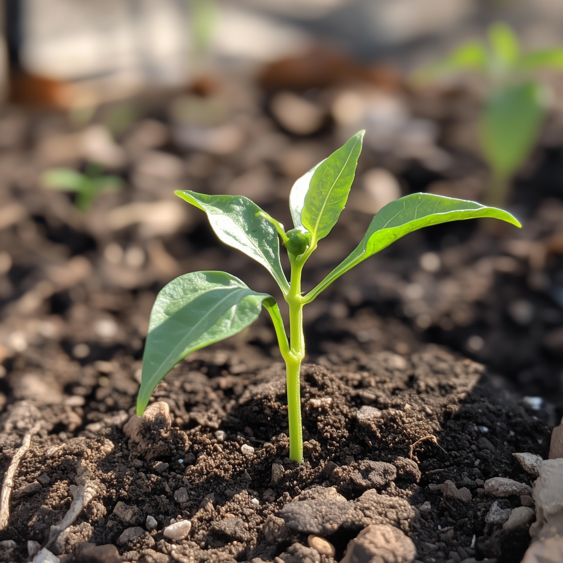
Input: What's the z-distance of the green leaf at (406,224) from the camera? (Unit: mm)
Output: 189 millimeters
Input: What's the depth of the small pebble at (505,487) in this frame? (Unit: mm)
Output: 214 millimeters
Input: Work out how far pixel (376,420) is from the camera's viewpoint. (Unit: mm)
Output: 232 millimeters
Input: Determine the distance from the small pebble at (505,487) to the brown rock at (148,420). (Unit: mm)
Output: 98 millimeters
